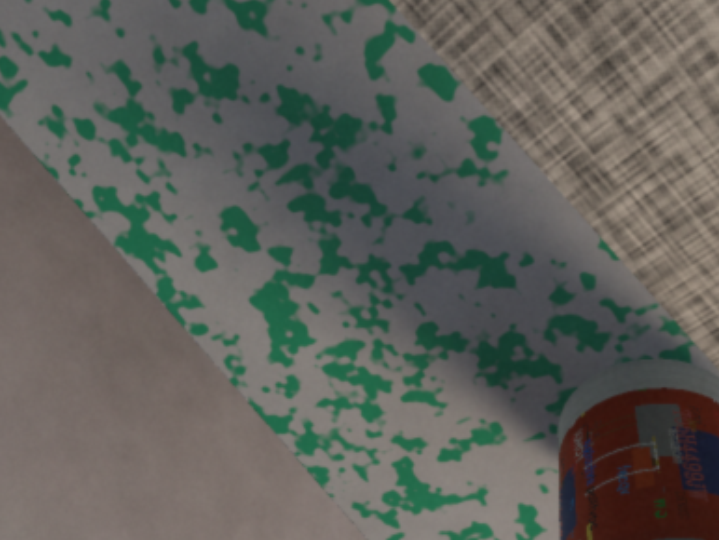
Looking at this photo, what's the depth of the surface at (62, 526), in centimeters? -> 37.1 cm
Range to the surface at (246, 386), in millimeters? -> 310 mm
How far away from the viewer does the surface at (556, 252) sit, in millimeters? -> 264 mm
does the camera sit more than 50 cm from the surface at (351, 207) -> no
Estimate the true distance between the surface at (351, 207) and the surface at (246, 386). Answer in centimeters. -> 8.1 cm
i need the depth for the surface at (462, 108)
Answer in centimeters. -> 24.8 cm
